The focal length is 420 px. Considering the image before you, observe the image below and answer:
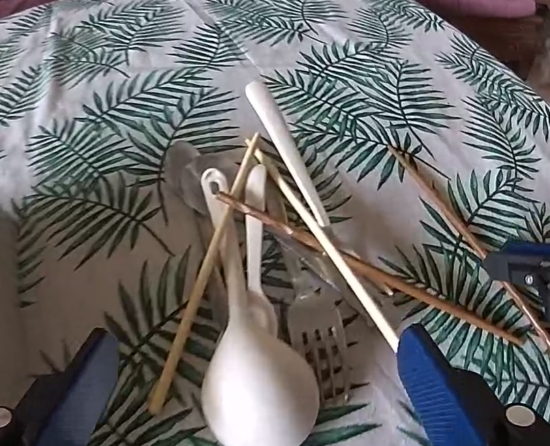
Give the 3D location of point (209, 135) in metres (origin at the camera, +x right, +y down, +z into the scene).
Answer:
(-0.050, -0.068, 0.316)

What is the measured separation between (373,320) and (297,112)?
0.621 ft

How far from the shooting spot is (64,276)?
0.762 ft

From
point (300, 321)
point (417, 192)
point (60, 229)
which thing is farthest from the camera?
point (417, 192)

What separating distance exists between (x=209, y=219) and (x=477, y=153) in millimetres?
226

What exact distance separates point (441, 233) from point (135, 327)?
20.1 cm

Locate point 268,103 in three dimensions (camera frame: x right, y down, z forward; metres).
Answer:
(-0.004, -0.070, 0.238)

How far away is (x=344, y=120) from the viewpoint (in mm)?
335

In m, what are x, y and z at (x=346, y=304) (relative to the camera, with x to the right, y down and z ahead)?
(0.040, 0.046, 0.231)

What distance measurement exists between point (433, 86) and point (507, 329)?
0.832ft

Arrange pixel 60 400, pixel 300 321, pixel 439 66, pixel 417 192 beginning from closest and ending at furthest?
pixel 60 400 < pixel 300 321 < pixel 417 192 < pixel 439 66

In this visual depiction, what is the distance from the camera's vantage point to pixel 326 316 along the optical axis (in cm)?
20.9

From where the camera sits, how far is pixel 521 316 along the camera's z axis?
0.228 m

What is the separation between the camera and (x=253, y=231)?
0.813 feet

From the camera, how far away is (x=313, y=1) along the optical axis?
1.630 ft

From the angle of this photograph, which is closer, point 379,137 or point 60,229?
point 60,229

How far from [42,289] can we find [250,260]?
12.9cm

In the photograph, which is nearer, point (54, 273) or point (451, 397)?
point (451, 397)

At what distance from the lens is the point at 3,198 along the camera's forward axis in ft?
0.879

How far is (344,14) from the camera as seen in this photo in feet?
1.554

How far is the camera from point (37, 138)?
0.310m

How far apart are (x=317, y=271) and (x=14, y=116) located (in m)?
0.310

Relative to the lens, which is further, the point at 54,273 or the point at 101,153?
the point at 101,153
